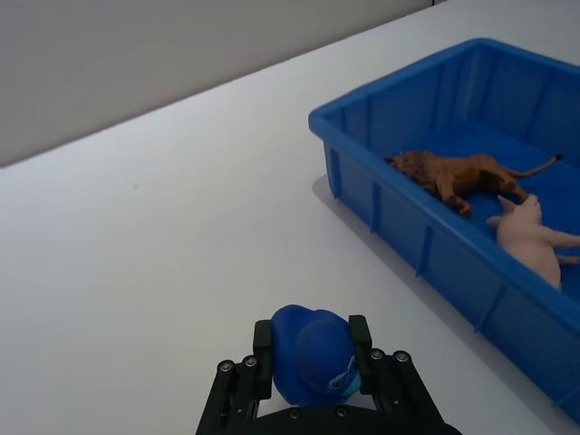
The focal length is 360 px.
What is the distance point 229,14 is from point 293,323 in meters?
0.39

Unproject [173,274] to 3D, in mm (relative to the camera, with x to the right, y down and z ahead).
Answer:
(-81, 43, 244)

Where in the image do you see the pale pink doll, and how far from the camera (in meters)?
(534, 246), 0.196 meters

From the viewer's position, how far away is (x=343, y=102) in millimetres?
245

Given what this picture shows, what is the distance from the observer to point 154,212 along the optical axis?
294 mm

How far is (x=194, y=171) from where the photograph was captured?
1.073 ft

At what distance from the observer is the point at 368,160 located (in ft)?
0.67

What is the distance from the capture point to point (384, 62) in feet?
1.44

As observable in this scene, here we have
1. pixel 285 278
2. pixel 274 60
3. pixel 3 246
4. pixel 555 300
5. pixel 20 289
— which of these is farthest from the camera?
pixel 274 60

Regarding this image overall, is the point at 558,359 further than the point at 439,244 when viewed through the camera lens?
No

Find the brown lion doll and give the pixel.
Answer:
[458,171]

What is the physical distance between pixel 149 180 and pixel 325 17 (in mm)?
328

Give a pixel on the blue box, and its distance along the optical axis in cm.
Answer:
(435,249), 19.4 cm

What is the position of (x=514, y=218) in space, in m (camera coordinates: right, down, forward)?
(0.136, 0.004, 0.217)

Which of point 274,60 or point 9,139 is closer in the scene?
point 9,139

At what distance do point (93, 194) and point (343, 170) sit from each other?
0.752 feet

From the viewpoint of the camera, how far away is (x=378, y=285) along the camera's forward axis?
22.0 cm

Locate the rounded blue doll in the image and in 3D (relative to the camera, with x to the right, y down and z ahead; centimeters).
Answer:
[310, 360], at (0.8, 6.1, 14.5)

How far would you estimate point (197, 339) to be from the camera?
20.7 cm

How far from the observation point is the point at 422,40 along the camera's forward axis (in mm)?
467
